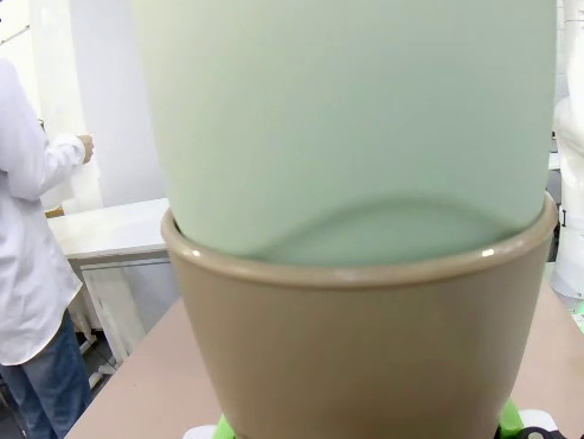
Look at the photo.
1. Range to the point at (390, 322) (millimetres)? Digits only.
60
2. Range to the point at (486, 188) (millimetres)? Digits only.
59
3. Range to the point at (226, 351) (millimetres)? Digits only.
74
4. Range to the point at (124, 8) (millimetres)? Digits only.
1984
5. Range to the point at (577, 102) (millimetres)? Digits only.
619
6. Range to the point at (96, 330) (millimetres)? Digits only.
2480
